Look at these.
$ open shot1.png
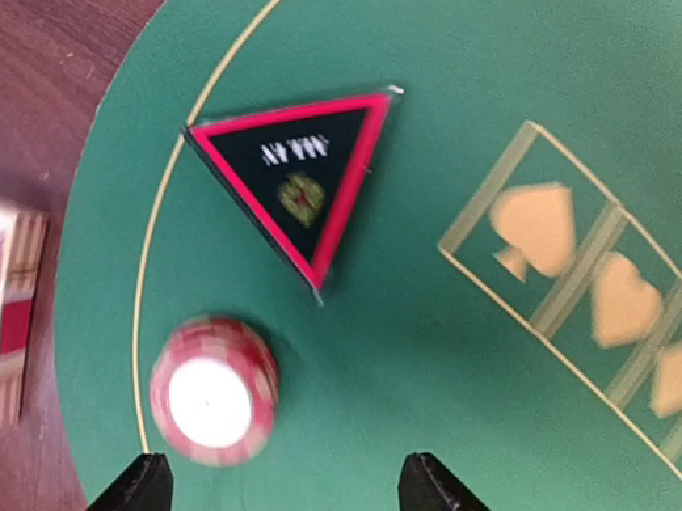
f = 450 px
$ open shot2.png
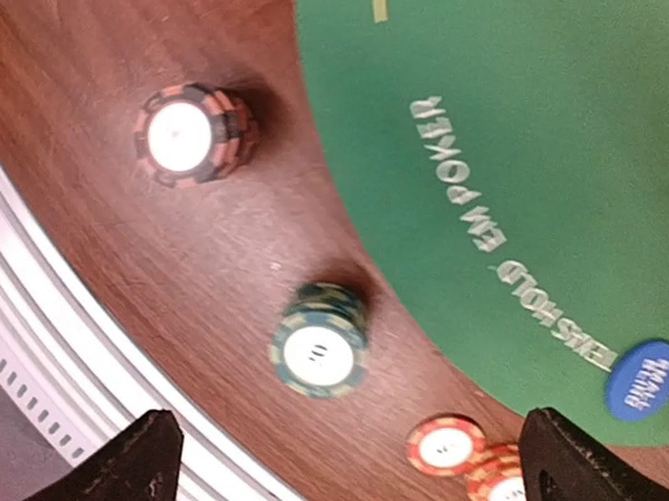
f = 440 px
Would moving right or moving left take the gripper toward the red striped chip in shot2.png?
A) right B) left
A) right

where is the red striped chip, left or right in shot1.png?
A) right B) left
B) left

